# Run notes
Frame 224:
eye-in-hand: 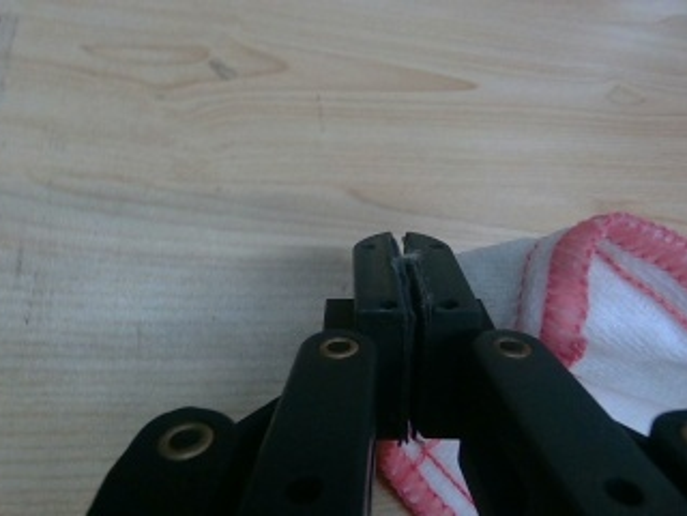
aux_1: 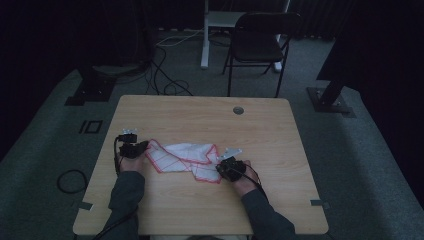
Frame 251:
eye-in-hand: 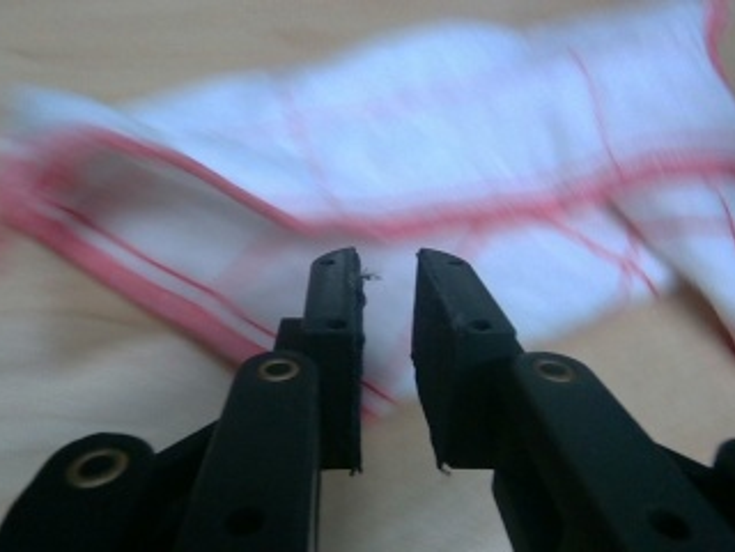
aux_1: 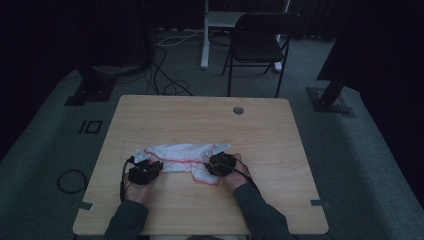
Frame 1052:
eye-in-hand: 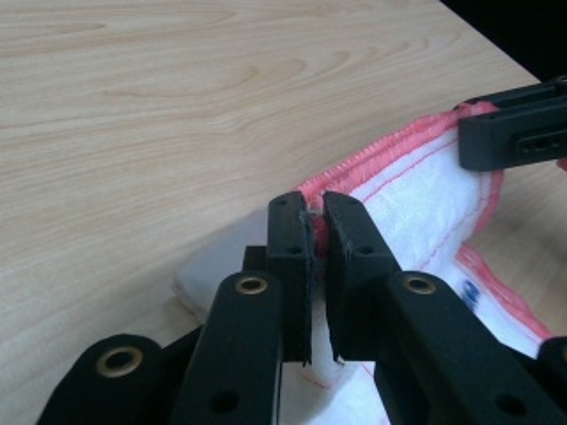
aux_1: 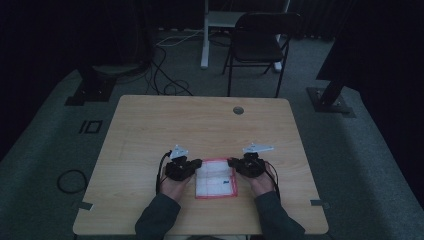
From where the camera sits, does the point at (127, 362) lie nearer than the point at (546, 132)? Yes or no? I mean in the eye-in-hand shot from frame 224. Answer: Yes.
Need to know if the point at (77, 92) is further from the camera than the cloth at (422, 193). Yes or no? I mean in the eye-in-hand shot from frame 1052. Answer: Yes.
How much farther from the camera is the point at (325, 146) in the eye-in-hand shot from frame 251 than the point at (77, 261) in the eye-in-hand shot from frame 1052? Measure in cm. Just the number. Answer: 3.8
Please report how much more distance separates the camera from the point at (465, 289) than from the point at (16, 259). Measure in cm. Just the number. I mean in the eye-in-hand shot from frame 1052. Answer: 5.5
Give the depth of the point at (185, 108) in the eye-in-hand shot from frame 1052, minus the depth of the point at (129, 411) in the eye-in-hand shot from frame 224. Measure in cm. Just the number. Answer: 10.8
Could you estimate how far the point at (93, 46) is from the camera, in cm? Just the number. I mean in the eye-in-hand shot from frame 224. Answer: 14.4
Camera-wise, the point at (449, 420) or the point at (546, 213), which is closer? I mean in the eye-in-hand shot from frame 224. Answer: point at (449, 420)
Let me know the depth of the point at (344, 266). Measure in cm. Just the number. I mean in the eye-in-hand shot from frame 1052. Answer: 7.8
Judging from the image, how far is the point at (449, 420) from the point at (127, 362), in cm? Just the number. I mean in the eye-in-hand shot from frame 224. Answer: 7.3
